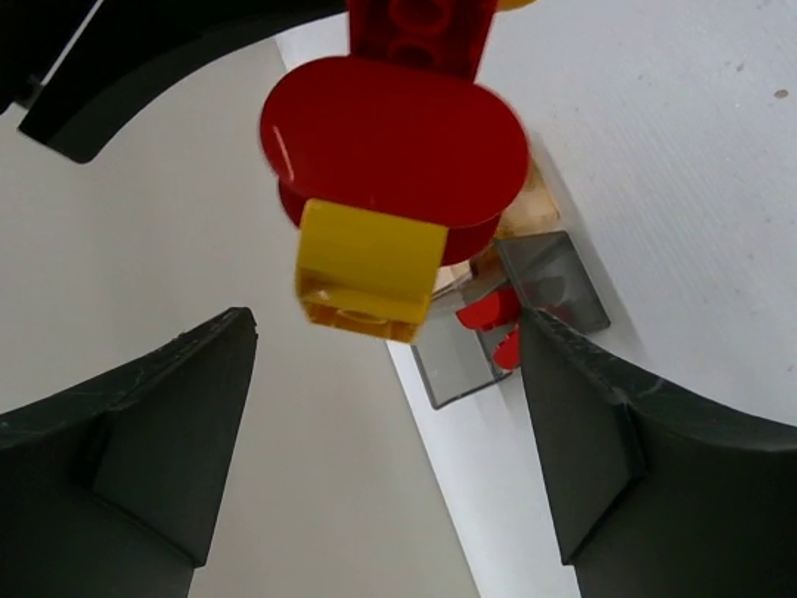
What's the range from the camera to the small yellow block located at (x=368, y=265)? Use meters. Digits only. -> 0.129
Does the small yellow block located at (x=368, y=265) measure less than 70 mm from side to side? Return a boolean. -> True
